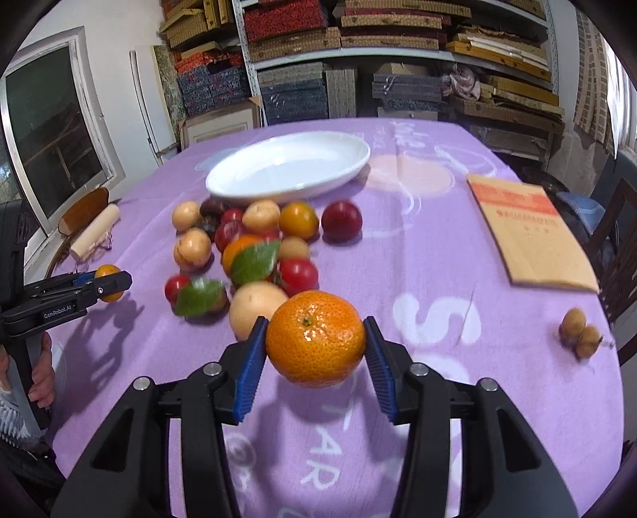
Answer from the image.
Operator: Does moving the pebbly bright-orange mandarin at [315, 343] a short way to the right in the image take it farther from the red header?
Robot: No.
Operator: With the camera held level facing north, which way from centre lies the red header, west or east?
Robot: East.
Operator: Compared with the pebbly bright-orange mandarin at [315, 343], does the red header have more room between it and the photo's bottom edge?
Robot: Yes.
Operator: If this photo were rotated 180 degrees, which would then sit nearer the bottom edge, the red header or the pebbly bright-orange mandarin at [315, 343]?
Robot: The red header.
